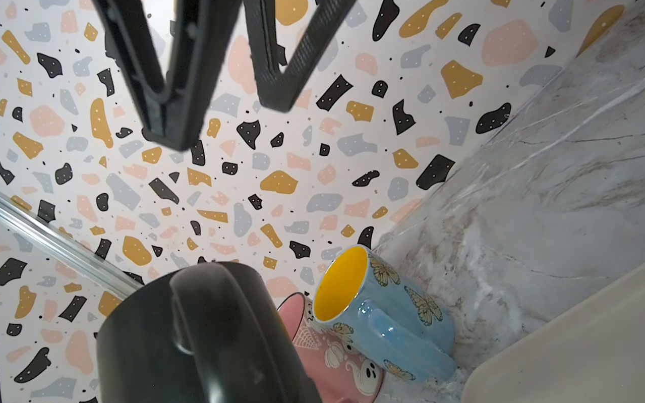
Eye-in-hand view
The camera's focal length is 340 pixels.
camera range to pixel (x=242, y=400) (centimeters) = 7.5
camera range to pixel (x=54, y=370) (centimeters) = 48.8
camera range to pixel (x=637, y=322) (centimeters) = 24.8
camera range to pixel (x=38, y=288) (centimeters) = 54.3
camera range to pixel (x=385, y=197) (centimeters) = 58.0
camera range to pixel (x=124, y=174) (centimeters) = 55.9
